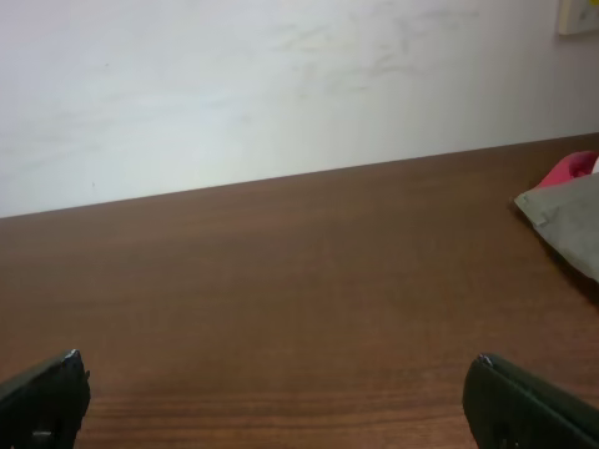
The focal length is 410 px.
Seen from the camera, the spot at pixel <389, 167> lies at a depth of 23.6 inches.
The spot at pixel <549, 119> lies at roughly 23.4 inches from the camera.
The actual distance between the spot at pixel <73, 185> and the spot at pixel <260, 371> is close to 19.5 inches.
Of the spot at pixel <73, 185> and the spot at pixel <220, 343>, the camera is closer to the spot at pixel <220, 343>.
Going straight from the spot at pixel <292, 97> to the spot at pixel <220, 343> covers 14.5 inches.
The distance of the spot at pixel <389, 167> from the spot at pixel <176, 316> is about 14.7 inches.
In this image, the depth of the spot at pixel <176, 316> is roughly 15.0 inches.
